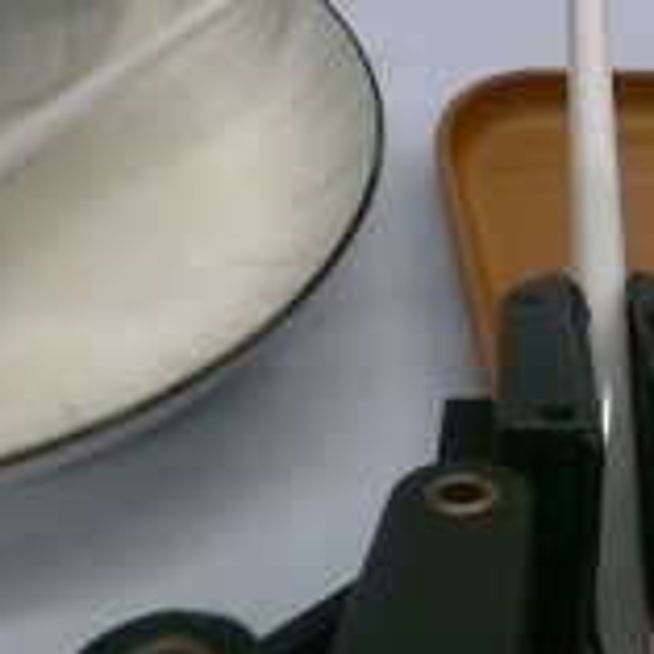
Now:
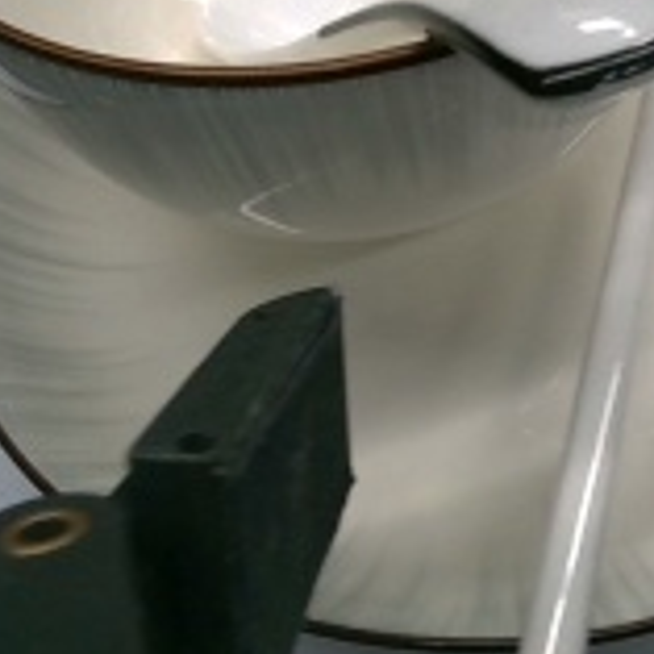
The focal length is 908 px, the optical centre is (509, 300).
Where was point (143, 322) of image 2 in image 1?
out of view
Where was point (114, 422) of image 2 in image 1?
out of view
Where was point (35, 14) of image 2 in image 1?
out of view
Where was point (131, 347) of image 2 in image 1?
out of view
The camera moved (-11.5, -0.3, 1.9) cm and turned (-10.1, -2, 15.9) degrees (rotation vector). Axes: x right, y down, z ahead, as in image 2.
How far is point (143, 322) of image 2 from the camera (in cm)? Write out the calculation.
Same point in image 1: out of view, so can't triangulate
Depth ≈ 15.4 cm
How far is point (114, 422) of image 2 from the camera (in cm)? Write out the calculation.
Same point in image 1: out of view, so can't triangulate
Depth ≈ 13.8 cm
